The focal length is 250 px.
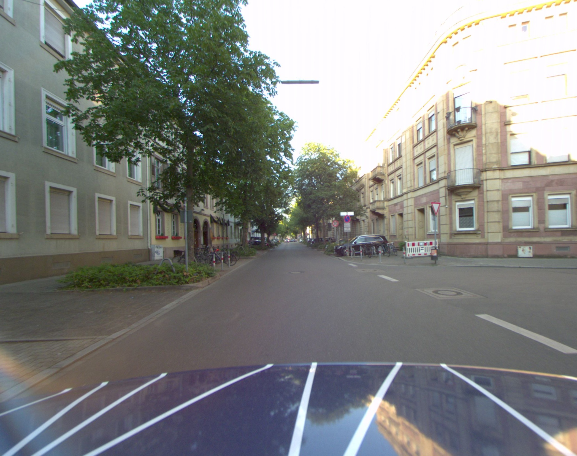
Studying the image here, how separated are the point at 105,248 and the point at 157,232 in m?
5.64

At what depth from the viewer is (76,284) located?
8598 mm

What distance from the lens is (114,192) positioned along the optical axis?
1513 centimetres

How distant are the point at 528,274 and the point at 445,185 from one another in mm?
7806

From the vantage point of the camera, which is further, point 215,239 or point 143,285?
point 215,239

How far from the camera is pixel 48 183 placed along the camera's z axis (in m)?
11.3

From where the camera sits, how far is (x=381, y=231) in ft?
87.3

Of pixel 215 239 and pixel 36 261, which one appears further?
pixel 215 239

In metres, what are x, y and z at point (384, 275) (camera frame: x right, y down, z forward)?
(4.04, 2.00, 9.96)

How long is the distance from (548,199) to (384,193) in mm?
13940

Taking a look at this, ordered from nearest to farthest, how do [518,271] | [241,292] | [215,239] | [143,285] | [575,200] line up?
[241,292] → [143,285] → [518,271] → [575,200] → [215,239]

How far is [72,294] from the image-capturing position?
27.3 ft

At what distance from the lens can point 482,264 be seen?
12.2 m

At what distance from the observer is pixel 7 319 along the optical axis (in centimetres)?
619

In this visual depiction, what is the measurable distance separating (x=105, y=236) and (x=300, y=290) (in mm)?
12026

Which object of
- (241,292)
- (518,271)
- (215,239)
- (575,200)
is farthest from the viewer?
(215,239)

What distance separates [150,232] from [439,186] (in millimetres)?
19933

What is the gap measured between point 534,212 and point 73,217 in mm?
23157

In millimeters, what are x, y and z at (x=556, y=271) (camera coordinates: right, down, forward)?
(11714, 1904, 9611)

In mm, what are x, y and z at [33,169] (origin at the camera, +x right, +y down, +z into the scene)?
(-9498, -2182, 10707)

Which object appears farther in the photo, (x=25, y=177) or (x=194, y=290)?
(x=25, y=177)

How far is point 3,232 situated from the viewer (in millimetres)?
9728

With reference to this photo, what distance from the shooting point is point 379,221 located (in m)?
27.2
